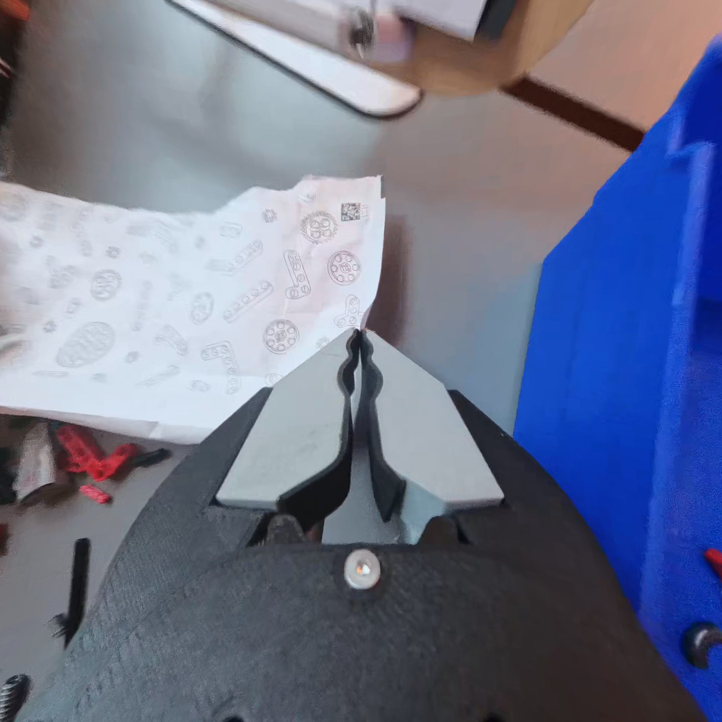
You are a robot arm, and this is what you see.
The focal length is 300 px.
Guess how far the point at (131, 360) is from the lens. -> 16.2 cm, roughly.
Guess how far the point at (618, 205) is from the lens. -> 10.9 cm, roughly.
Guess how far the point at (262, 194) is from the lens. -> 17.2 cm, roughly.
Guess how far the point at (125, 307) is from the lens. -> 17.0 cm, roughly.
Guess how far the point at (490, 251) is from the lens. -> 18.7 cm, roughly.
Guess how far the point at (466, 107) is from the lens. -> 20.2 cm, roughly.
